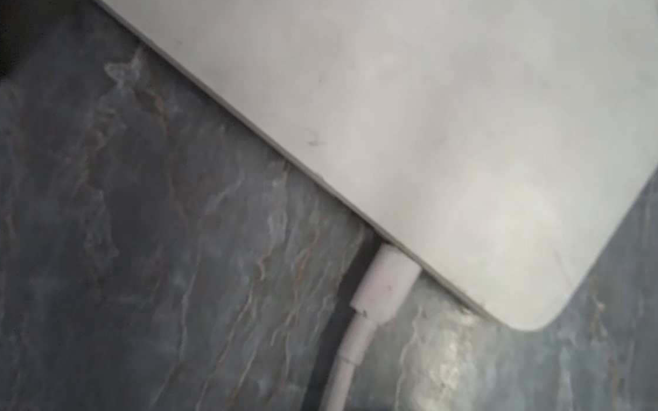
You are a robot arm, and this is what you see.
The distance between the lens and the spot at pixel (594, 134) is 9.8 centimeters.
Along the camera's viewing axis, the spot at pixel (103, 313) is 9.5 centimeters out.
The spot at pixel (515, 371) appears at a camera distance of 9.8 centimeters.
